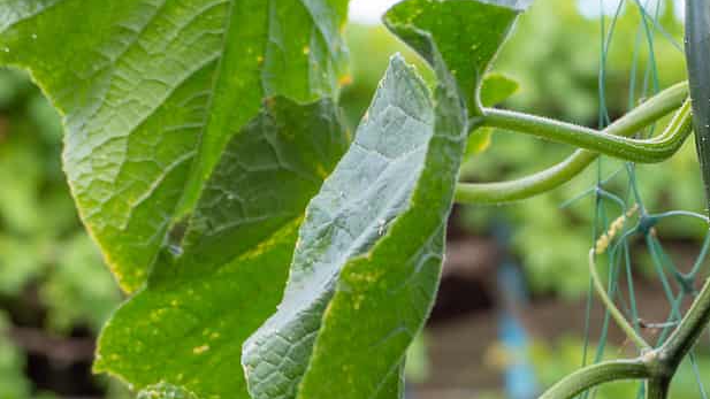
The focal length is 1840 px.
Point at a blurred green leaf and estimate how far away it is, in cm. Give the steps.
Location: (229, 268)
Edge pixels: (176, 384), (303, 106)
Span in pixels = √((303 − 176)² + (384 − 106)²) = 306 px
True span ≈ 14.3 cm
Depth = focal length × true span ÷ span in pixels = 1840 × 14.3 ÷ 306 = 86.0 cm
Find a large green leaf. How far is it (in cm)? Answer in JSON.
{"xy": [374, 256], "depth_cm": 61.1}
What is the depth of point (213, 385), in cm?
87.5
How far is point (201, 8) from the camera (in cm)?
86.2
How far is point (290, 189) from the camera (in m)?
0.829
